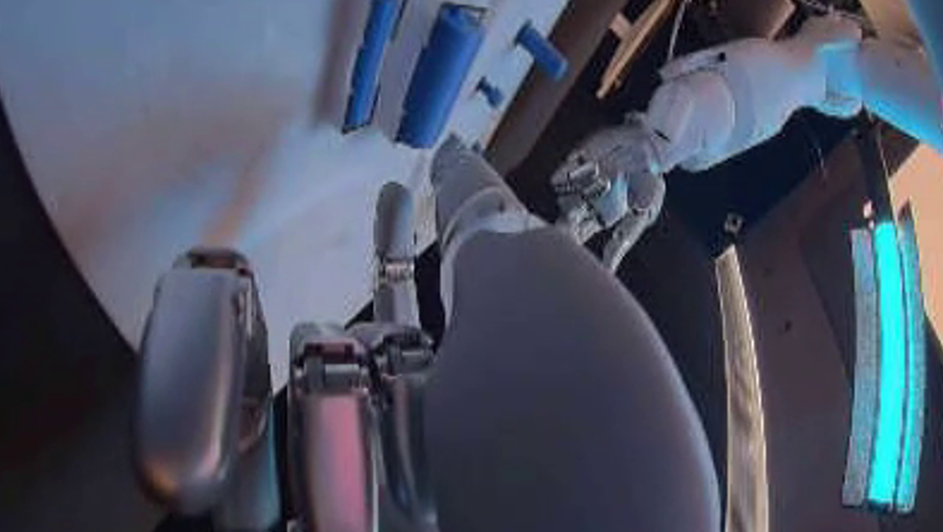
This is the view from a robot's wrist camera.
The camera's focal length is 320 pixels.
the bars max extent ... 65 millimeters
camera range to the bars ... 141 millimeters
